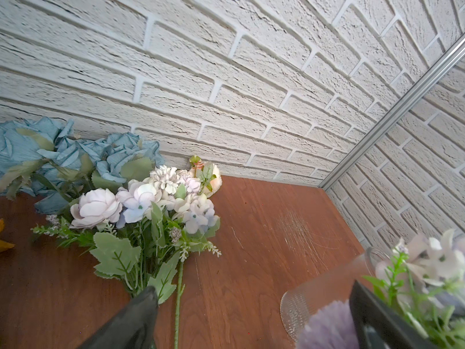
1. Quick one: depth of the white flower at (x=98, y=206)? Reply in plain English.
Roughly 8.5 inches from the viewpoint.
2. left or right of the gripper, the white flower at (x=98, y=206)? Reply in plain English.
For the white flower at (x=98, y=206), it's left.
3. State whether the green leaf at (x=115, y=253) appears left or right of the gripper. Reply in plain English.
Left, that's it.
4. Would you need to slide right to line up with the cream-peach rose stem at (x=179, y=287)? Write 1 for yes and 0 for no.
0
